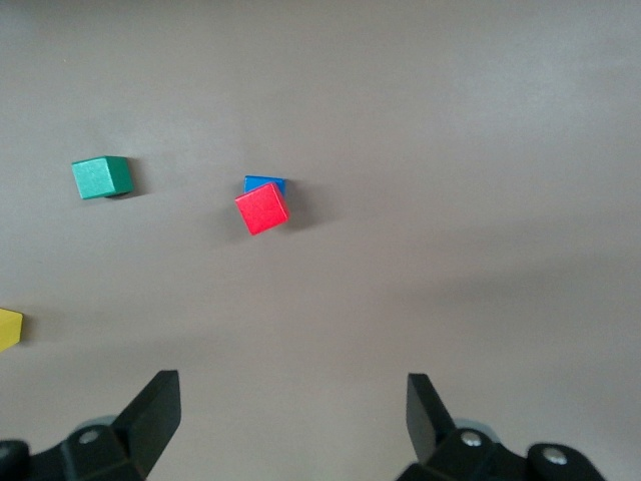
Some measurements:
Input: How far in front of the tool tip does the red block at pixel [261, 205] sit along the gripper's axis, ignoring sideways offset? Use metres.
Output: 0.311 m
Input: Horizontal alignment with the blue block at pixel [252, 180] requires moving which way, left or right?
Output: left
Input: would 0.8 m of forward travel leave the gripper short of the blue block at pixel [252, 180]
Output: no
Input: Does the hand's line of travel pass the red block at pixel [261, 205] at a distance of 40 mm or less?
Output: no
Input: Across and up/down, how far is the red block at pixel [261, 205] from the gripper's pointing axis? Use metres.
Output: 0.059 m to the left and 0.068 m up
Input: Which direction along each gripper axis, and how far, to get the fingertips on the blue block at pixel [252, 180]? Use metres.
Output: 0.078 m to the left, 0.099 m up and 0.358 m forward
